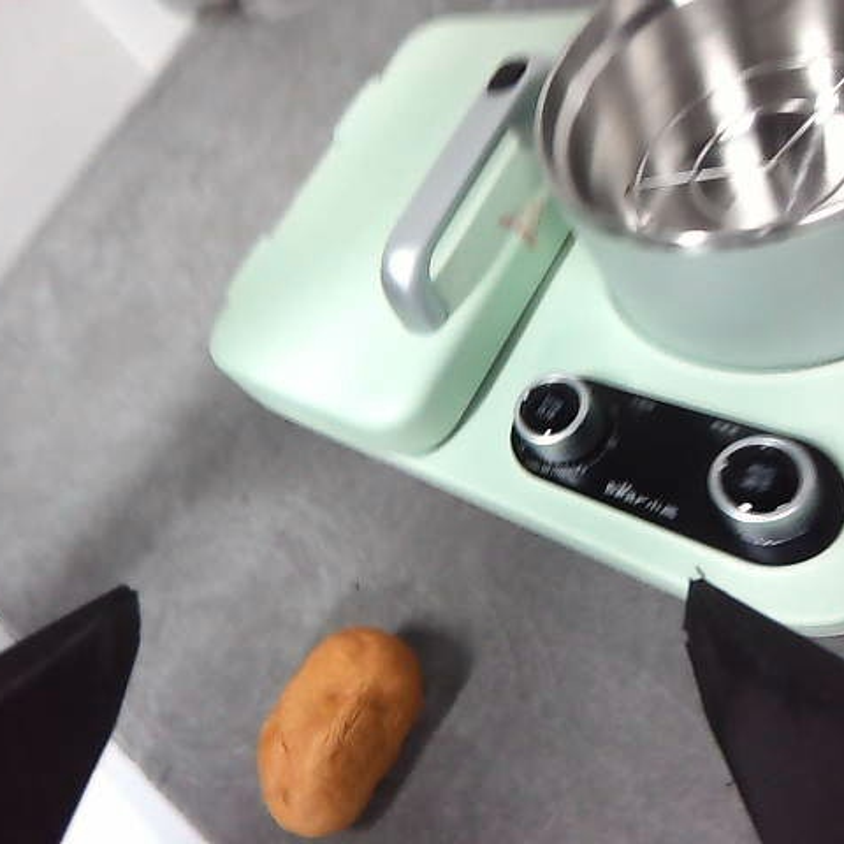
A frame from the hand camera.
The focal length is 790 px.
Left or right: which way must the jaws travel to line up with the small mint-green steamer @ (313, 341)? Left.
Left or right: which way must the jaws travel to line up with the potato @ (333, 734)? Left.
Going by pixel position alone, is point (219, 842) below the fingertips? Yes.
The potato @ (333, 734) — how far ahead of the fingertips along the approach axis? Roughly 160 millimetres.
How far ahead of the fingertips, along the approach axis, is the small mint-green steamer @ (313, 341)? Roughly 276 millimetres.
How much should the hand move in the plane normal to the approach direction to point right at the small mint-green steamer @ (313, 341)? Left: 49 millimetres; down: 34 millimetres.
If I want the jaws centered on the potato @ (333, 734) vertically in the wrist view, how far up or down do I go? Down: 173 millimetres.
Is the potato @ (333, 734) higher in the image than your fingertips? No.
